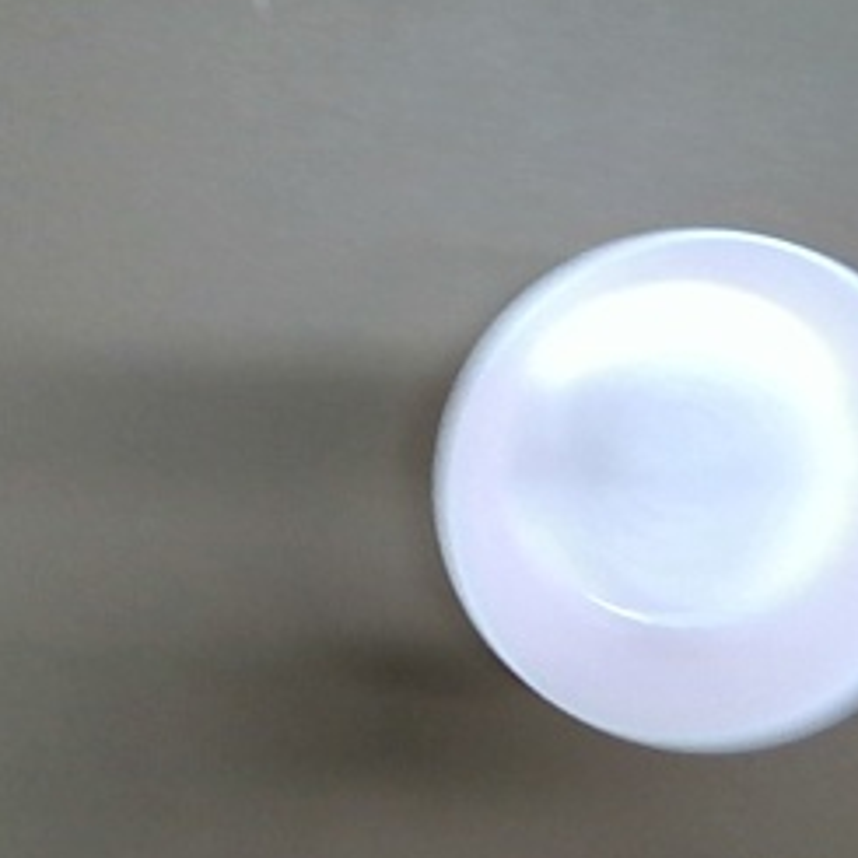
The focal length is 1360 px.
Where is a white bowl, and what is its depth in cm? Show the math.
Pixel: (709, 457)
Edges: (705, 232), (705, 751)
Span in pixels = 751 - 232 = 519 px
Real span: about 12.6 cm
Distance = focal length * real span / span in pixels = 1360 * 12.6 / 519 = 33.0 cm
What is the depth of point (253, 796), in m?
0.364
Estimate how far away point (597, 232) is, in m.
0.345
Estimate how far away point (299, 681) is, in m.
0.360
